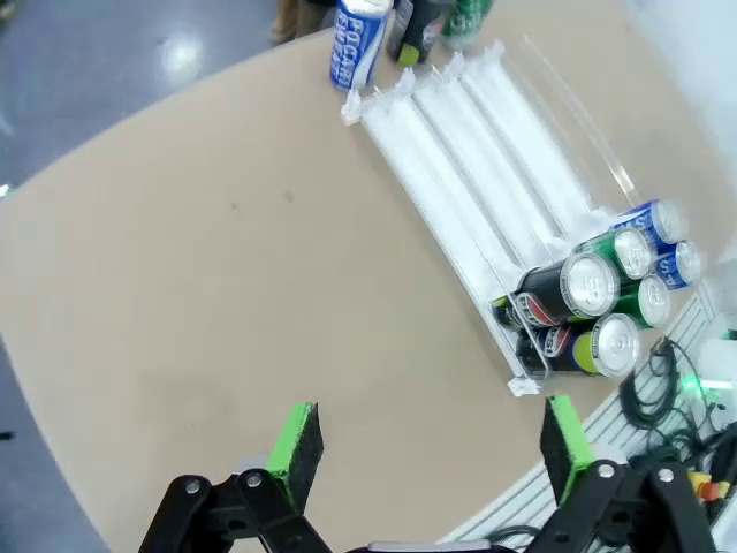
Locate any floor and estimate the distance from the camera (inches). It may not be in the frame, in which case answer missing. <185, 54>, 55.4 inches
